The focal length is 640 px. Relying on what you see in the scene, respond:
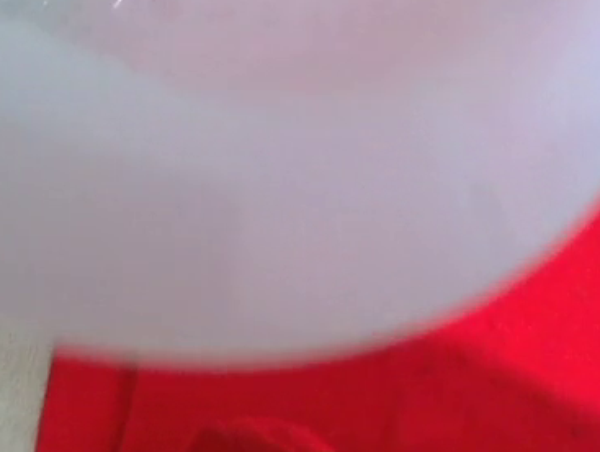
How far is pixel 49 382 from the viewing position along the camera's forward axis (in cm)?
12.6

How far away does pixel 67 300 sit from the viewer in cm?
12.7

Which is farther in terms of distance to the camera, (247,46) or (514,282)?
(514,282)

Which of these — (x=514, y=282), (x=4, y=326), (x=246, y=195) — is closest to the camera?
(x=4, y=326)

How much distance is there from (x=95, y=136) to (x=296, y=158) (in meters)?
0.044

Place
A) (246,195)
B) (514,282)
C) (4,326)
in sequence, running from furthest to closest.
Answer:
(514,282)
(246,195)
(4,326)

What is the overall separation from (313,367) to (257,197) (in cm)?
4.3

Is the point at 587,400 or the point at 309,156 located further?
the point at 587,400

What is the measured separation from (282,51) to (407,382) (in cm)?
8.8

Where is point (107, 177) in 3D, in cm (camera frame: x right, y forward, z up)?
(-3.9, 12.9, 1.0)

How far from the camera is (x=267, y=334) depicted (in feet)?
0.479

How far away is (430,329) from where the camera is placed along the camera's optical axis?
167mm

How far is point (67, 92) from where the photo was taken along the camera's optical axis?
0.414ft

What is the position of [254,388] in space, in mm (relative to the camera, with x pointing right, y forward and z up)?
(-11, 145, -37)

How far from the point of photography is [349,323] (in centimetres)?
15.6

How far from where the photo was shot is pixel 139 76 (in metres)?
0.133

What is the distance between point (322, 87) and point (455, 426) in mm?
97

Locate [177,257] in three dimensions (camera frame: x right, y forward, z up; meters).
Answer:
(-0.026, 0.136, -0.007)

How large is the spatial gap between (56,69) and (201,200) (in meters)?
0.039

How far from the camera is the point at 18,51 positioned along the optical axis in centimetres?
12.3

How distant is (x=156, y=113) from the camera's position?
0.134 metres

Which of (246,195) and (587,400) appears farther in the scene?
(587,400)

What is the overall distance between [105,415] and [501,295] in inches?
4.35
